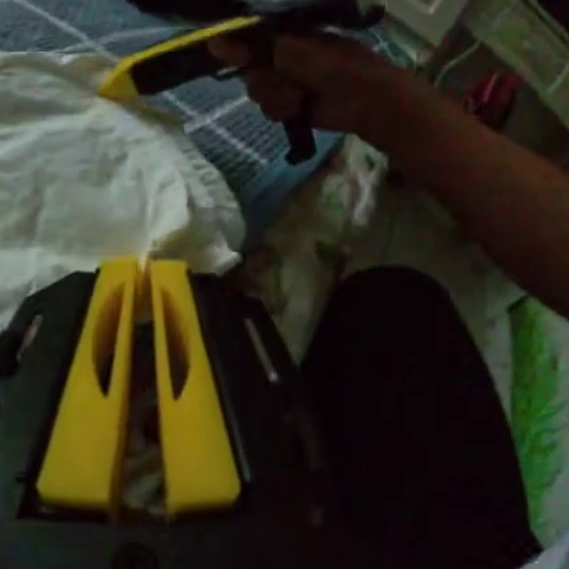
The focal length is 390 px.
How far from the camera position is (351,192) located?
18.89 inches

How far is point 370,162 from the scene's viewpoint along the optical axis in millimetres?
567

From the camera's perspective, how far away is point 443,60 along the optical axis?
1.115 metres

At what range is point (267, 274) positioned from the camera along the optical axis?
1.040 feet

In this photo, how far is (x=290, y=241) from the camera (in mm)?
357

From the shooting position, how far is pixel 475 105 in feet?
3.756

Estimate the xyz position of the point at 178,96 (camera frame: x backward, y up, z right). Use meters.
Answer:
(-0.387, 0.205, -0.104)

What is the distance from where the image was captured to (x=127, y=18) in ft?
1.478

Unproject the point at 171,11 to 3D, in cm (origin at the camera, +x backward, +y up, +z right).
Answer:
(-52.7, 44.2, -15.0)

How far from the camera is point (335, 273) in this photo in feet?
1.276

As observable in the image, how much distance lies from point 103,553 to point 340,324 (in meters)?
0.287

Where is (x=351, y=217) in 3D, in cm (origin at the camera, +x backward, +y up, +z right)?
(-45.2, 7.4, 7.8)

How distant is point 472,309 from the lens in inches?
71.90
